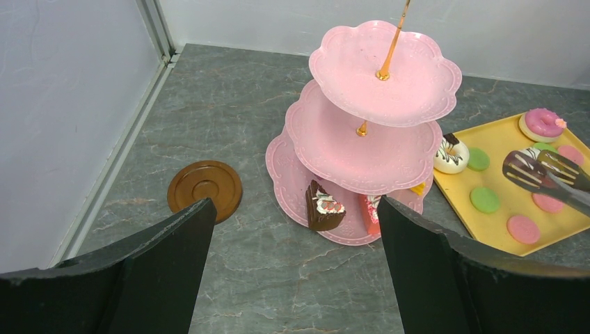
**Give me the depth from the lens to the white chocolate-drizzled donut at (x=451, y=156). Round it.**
The white chocolate-drizzled donut at (x=451, y=156) sits about 0.48m away.

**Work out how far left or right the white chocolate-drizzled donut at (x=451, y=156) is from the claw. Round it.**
0.25m to the right.

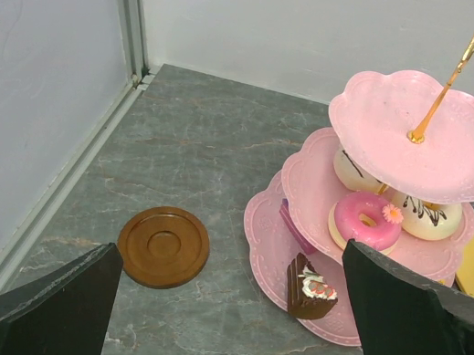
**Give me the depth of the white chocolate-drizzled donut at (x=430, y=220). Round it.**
The white chocolate-drizzled donut at (x=430, y=220) sits about 0.38m away.

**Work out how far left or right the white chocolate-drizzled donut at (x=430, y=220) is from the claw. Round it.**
0.19m to the right.

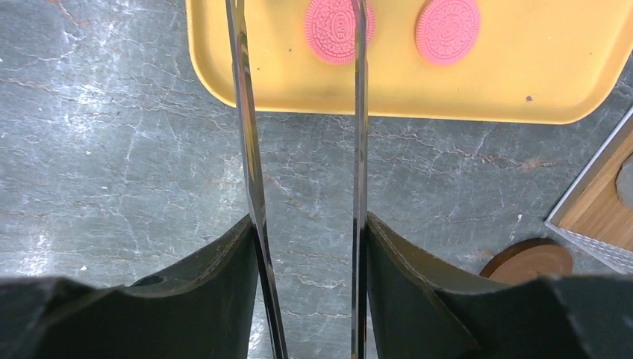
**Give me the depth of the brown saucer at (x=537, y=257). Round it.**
The brown saucer at (x=537, y=257) sits about 0.33m away.

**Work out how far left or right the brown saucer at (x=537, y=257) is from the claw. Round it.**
0.23m to the right.

